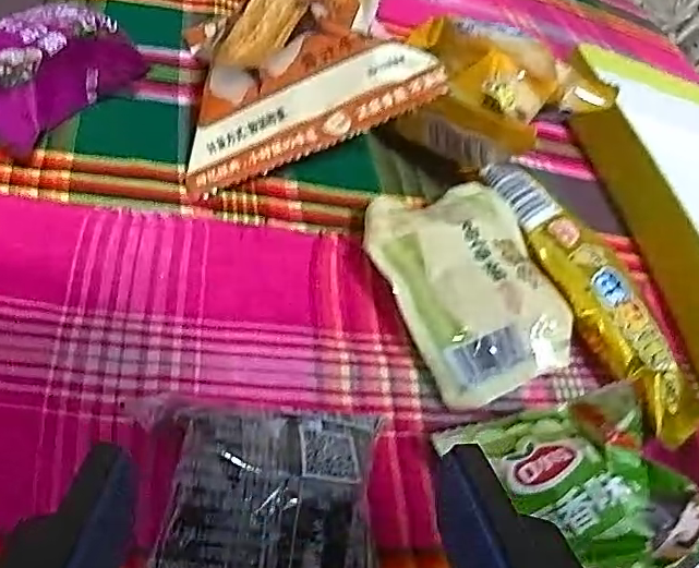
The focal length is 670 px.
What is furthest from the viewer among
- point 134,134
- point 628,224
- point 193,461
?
point 628,224

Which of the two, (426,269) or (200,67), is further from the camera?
(200,67)

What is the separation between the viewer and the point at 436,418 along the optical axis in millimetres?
190

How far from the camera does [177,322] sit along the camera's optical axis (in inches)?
7.13

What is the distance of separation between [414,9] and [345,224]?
20.1 centimetres

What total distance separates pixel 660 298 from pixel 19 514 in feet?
0.818

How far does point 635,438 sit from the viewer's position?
169mm

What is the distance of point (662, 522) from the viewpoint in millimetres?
150

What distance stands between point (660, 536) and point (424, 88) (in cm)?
14.5

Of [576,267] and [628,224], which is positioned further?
[628,224]

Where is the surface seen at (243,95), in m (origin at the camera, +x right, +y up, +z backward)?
(-0.033, 0.061, -0.209)

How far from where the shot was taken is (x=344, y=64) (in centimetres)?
20.2

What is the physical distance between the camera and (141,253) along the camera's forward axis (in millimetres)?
191

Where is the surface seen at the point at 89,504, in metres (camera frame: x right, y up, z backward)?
(-0.038, -0.033, -0.091)

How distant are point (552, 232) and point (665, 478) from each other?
0.323ft

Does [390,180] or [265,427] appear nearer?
[265,427]

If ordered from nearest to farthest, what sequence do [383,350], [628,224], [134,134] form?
[383,350] → [134,134] → [628,224]

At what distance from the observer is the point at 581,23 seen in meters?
0.464

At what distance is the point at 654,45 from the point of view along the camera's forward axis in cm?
50.7

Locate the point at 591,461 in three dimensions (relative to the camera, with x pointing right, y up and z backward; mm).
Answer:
(62, -45, -160)

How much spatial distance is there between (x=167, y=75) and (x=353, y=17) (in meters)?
0.078

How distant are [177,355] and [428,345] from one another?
70mm

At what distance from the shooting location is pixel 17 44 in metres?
0.187
